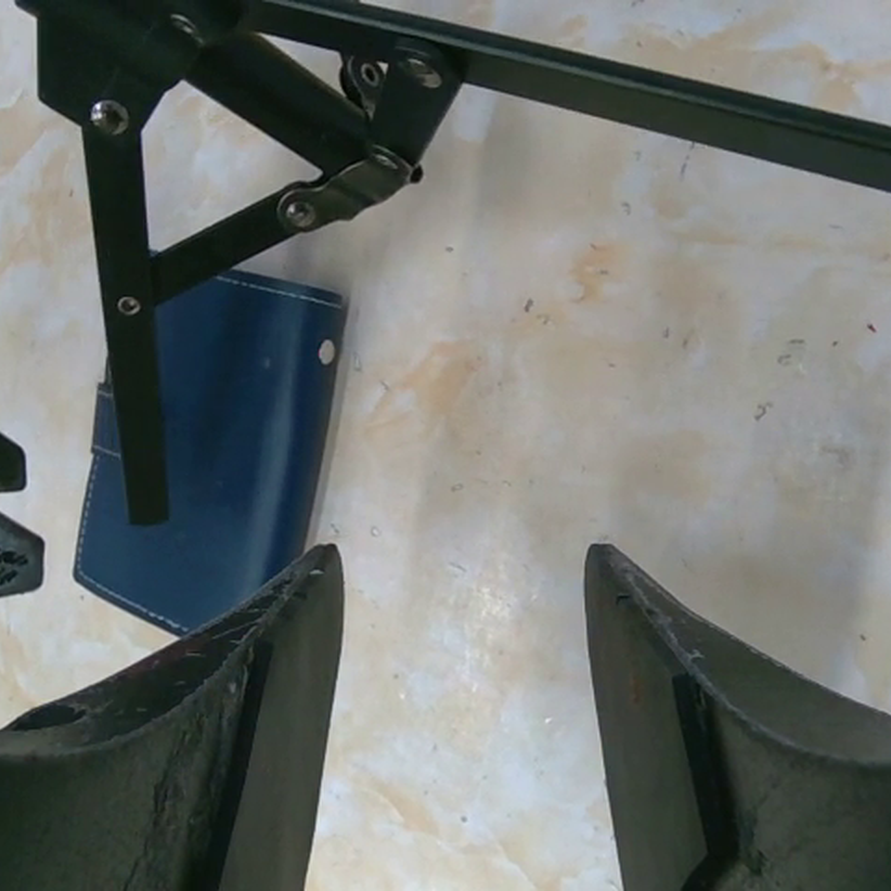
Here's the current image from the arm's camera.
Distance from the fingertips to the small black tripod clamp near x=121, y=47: 4.4 inches.
